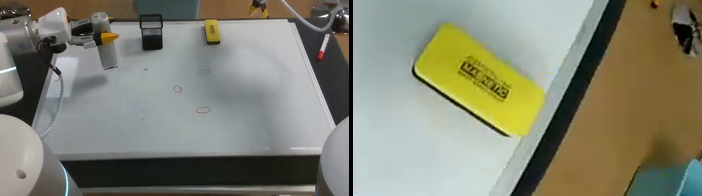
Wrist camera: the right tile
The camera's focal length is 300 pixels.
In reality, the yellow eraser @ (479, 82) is 51 mm wide.
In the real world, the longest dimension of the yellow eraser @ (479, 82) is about 110 mm.
